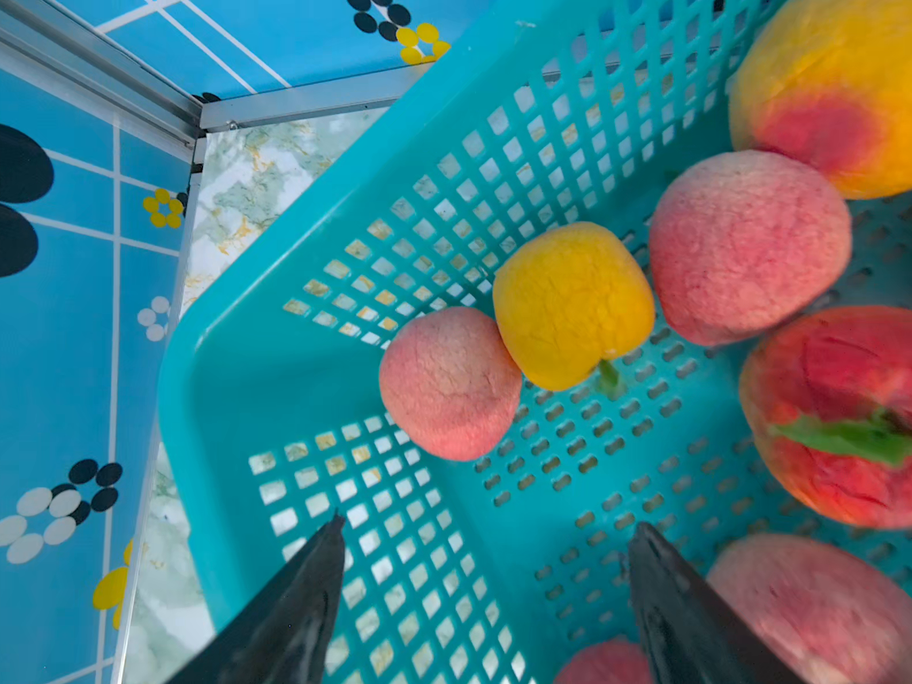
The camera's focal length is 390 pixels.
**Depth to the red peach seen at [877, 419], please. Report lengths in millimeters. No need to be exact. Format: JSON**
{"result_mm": 111}

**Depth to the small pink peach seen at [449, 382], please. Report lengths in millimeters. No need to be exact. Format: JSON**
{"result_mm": 153}

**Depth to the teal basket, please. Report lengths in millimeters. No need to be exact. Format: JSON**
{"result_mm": 137}

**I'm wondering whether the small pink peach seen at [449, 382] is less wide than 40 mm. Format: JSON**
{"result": false}

